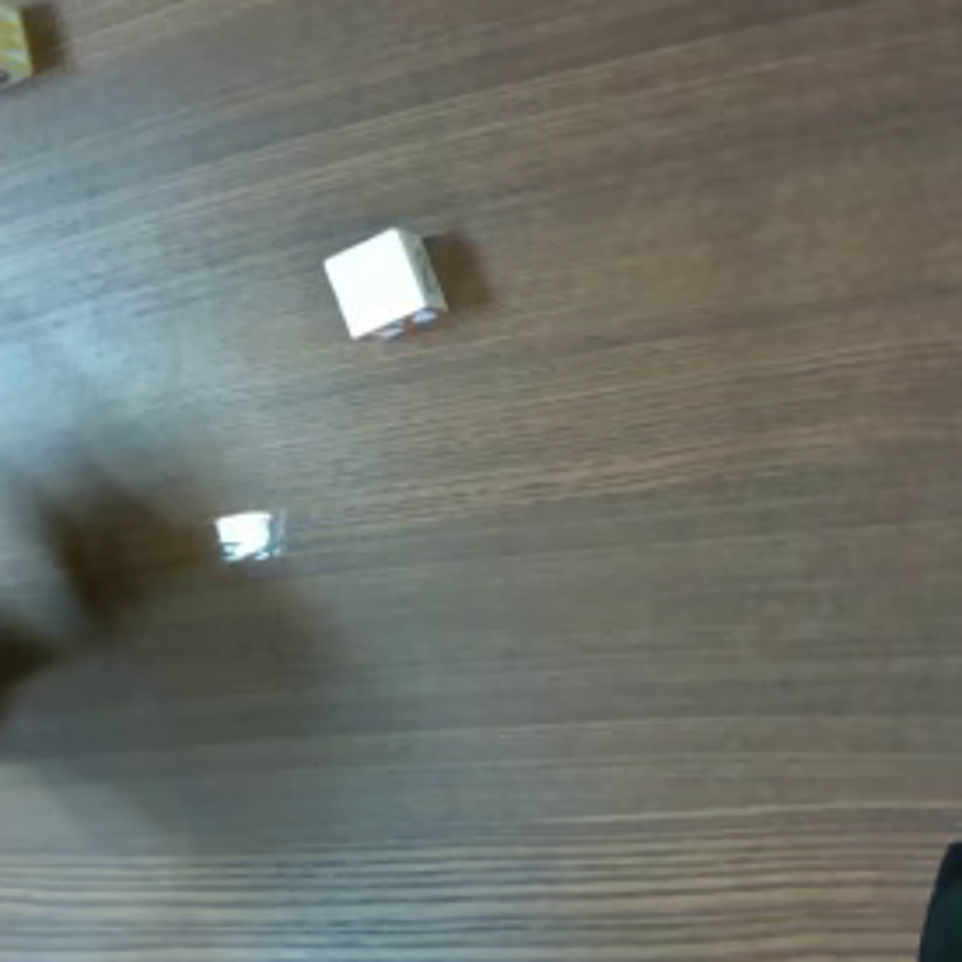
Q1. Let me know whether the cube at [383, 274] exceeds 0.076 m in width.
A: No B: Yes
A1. A

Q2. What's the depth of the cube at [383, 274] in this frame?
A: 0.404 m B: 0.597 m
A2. A

